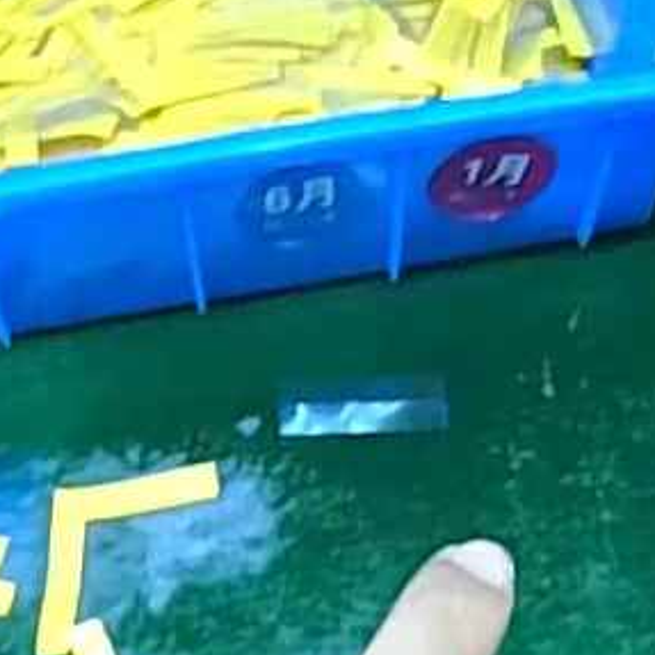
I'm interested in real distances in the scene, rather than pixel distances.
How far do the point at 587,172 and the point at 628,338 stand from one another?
4.3 centimetres

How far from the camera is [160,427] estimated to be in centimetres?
30.5

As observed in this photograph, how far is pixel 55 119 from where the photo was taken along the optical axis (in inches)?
12.65

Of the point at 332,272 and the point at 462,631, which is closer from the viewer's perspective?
the point at 462,631

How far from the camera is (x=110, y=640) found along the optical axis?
274 mm

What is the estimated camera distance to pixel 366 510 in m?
0.294

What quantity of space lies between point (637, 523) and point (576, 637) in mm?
30

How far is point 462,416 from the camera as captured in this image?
30.6 cm

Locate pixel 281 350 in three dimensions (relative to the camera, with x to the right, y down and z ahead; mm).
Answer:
(-11, 5, 316)

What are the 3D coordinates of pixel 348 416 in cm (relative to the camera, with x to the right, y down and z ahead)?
(0.5, 2.0, 30.5)

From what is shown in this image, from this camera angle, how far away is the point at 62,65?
13.09 inches

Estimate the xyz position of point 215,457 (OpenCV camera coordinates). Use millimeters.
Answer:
(-25, 29, 300)

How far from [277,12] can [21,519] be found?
0.470ft

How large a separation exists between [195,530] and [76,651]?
0.037 meters

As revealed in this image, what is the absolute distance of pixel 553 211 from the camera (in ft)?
1.033

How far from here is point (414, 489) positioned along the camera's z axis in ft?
0.972

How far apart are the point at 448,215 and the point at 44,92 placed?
0.106 metres

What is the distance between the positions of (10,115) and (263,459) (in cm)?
10.7

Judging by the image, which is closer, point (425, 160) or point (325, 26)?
point (425, 160)

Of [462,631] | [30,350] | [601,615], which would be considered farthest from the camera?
[30,350]

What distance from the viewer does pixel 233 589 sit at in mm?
283

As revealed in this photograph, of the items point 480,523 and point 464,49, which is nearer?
point 480,523

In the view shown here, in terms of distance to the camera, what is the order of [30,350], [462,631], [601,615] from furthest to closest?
[30,350] > [601,615] > [462,631]
